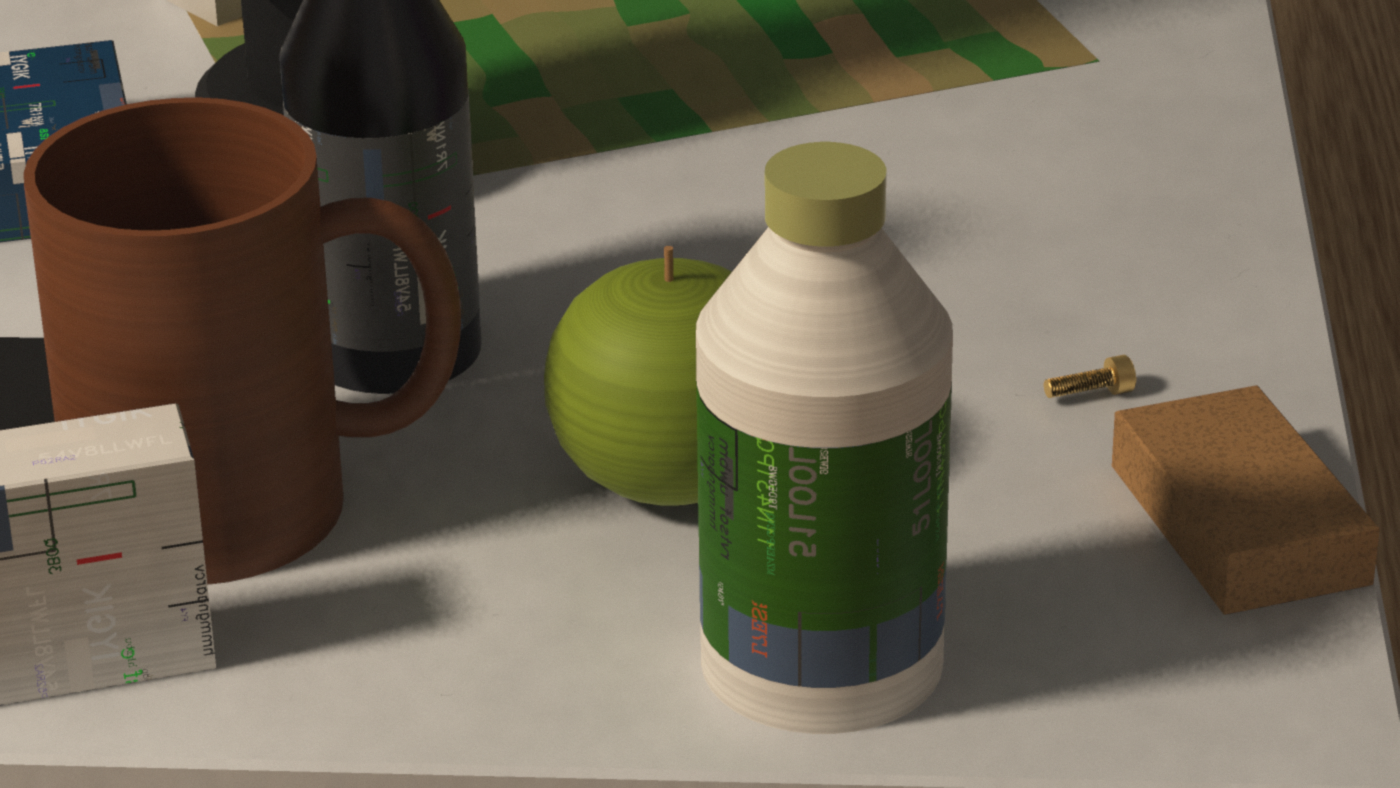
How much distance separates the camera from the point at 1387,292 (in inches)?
105.01

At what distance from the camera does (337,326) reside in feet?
3.459

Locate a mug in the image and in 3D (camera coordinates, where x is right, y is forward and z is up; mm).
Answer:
[219,307], at (-127, 935, 23)

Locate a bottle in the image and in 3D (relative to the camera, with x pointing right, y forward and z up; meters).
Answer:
[823, 459], at (0.031, 0.873, -0.016)

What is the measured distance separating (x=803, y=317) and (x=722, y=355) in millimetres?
24

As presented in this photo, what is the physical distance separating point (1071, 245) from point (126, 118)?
0.319 meters

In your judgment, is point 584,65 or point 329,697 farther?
point 584,65

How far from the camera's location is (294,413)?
967 millimetres

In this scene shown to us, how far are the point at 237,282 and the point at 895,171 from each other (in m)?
0.311

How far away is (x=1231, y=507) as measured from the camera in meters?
0.969

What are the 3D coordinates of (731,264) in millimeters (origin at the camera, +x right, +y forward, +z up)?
(10, 1126, 41)

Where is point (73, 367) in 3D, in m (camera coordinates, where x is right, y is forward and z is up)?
(-0.169, 0.953, 0.007)

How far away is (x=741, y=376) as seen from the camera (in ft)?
2.855

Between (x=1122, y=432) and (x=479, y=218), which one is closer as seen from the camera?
(x=1122, y=432)

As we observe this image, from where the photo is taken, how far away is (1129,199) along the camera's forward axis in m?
1.159

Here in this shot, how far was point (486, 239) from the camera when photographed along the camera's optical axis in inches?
44.95

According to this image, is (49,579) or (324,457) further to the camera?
(324,457)

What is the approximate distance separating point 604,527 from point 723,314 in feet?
0.452

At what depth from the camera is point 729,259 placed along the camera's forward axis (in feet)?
3.703
